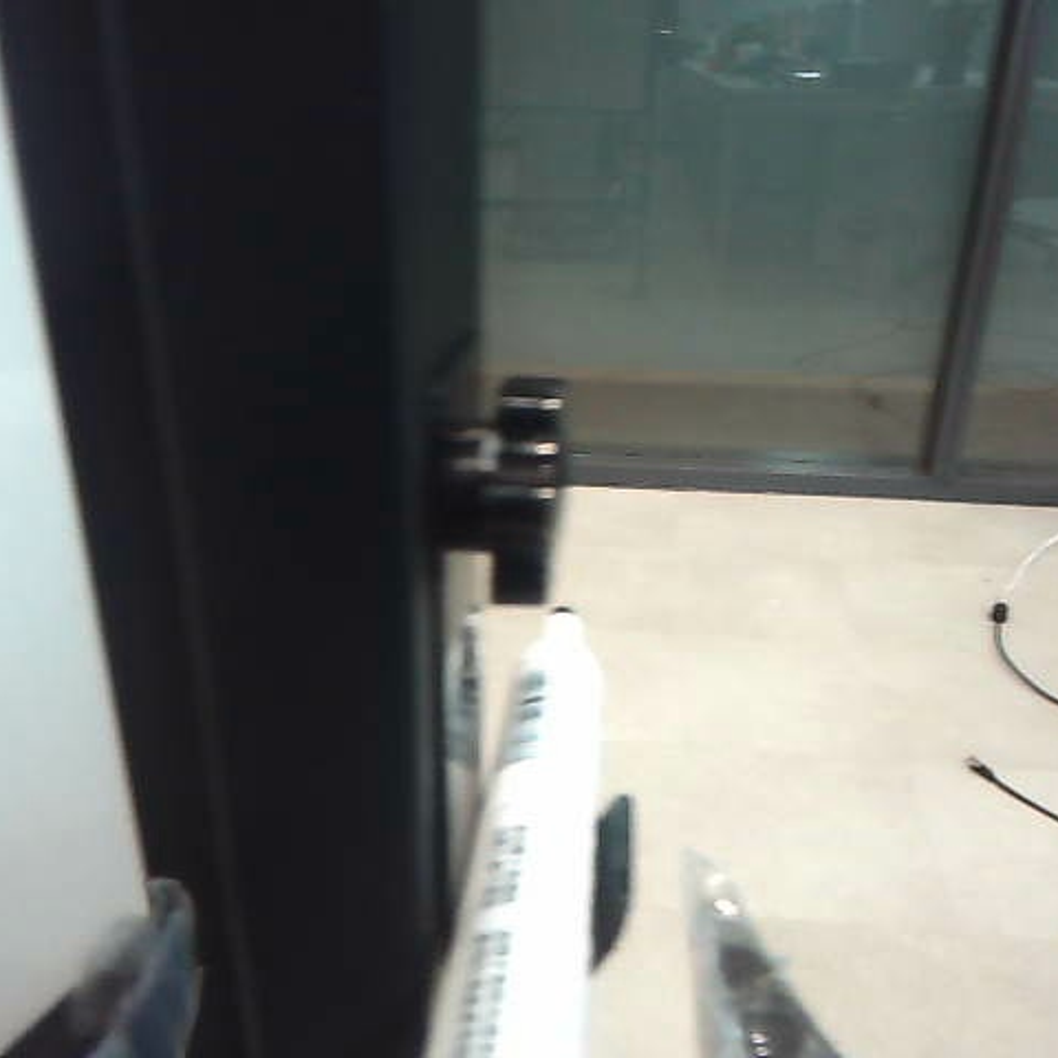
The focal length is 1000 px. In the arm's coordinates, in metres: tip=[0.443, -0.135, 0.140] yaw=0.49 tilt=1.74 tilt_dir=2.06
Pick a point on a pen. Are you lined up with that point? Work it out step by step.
Pen: pixel (532, 827)
Spot straight below the gripper: (439, 915)
Offset right in the picture ≈ 0.009 m
Offset up in the picture ≈ 0.019 m
Picture right, in the arm's axes = (cos(yaw), sin(yaw)) = (cos(0.49), sin(0.49)) = (0.882, 0.471)
Picture up, in the arm's axes = (-sin(yaw), cos(yaw)) = (-0.471, 0.882)
Move = offset right · picture right + offset up · picture up = 0.009 · (0.882, 0.471) + 0.019 · (-0.471, 0.882) = (-0.001, 0.021) m
Target = tip + move = (0.443, -0.135) + (-0.001, 0.021) = (0.442, -0.114) m
Length of the move = √((-0.001)² + 0.021²) = 0.021 m
Lined up (within 0.02 m)? 0.021 ≥ 0.02, so no
